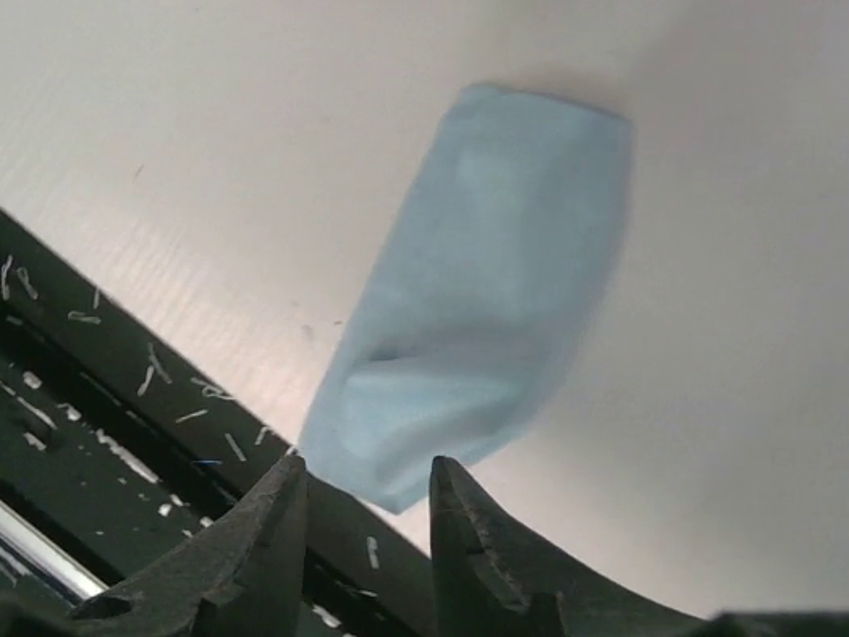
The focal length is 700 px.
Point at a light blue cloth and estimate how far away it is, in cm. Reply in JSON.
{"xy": [481, 298], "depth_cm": 21.8}
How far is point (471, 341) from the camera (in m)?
0.221
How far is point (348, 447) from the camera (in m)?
0.234
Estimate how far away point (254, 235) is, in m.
0.223
